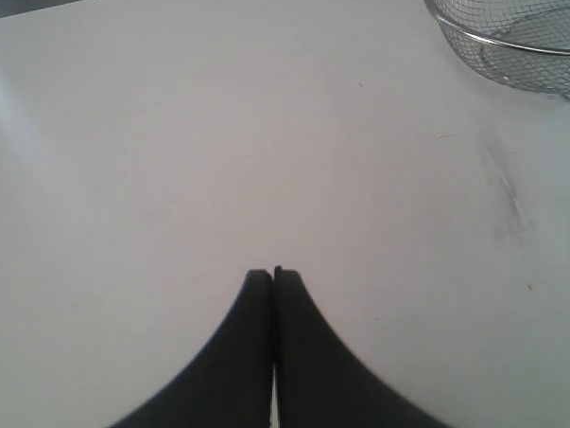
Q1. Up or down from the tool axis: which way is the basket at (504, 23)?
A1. It's up in the gripper's frame.

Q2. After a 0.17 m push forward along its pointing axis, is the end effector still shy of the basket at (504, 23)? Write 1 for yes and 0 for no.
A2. 1

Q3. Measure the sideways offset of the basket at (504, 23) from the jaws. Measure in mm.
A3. Close to 212 mm to the right.

